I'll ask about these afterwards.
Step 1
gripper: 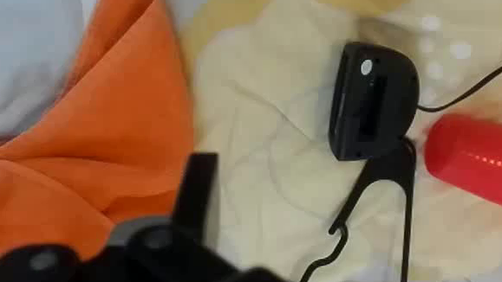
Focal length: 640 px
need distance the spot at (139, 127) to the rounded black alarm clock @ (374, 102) Approximately 19.4 centimetres.
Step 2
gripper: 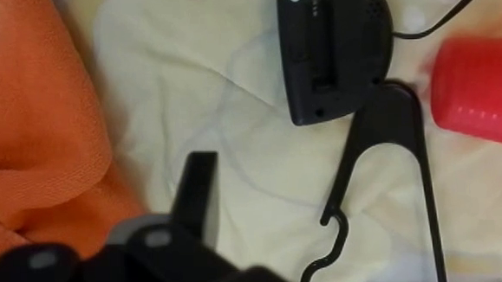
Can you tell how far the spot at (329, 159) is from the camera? Approximately 44.0 centimetres.
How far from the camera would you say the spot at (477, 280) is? Approximately 48.0 centimetres.
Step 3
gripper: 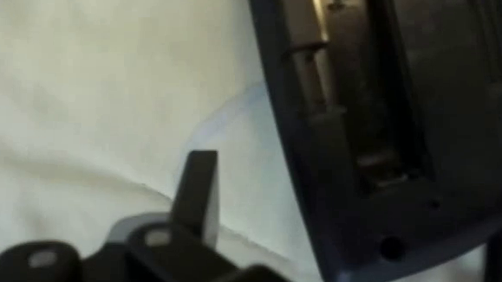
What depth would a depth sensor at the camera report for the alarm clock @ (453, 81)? Approximately 14.6 centimetres.
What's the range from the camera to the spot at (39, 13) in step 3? Approximately 19.4 centimetres.
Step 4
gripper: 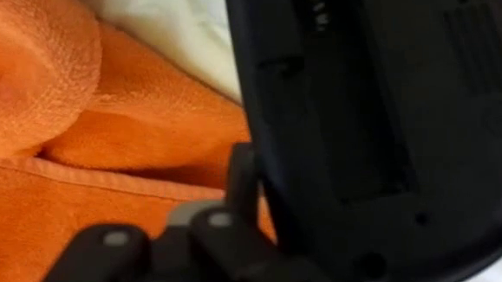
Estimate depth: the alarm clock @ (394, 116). Approximately 13.8 centimetres.
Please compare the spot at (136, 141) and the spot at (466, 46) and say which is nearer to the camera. The spot at (466, 46).
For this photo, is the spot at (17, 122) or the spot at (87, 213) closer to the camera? The spot at (17, 122).
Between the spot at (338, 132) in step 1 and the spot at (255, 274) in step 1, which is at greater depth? The spot at (338, 132) in step 1.
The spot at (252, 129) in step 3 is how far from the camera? Approximately 18.6 centimetres.
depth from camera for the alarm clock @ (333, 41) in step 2 Approximately 38.0 centimetres.
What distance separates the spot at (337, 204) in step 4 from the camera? Approximately 13.4 centimetres.
